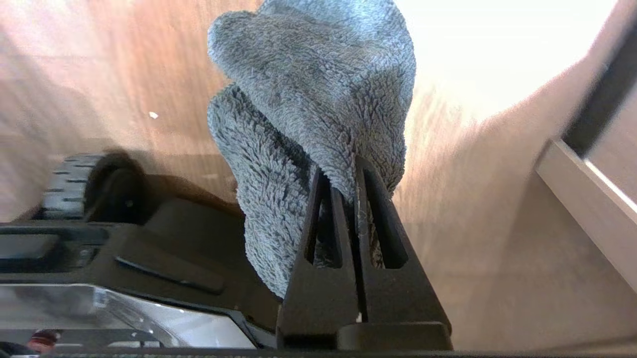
does the camera sit more than 10 inches from the pale skirting located at x=587, y=199
Answer: yes
Which of the two, the spot at x=467, y=80 or the spot at x=482, y=247, is further from the camera?
Answer: spot at x=482, y=247
How far back from the lens is the spot at x=565, y=131, in inches? Number only.
Answer: 18.6
Which one is closer to the lens, the spot at x=504, y=39 or the spot at x=466, y=255, in this image?
Answer: spot at x=504, y=39
Please tell me the depth of the spot at x=96, y=276 as seen from the camera. Give it in inches. Number only.
Answer: 11.8
Now find how far the pale skirting located at x=587, y=199 is from the spot at x=466, y=255. Give it in inches. Number only.
Answer: 11.9
Is distance camera to the spot at x=220, y=288 smaller than 30 inches?
Answer: yes
How far from the spot at x=504, y=39 is the spot at x=565, y=131, in inches? Number only.
Answer: 7.5
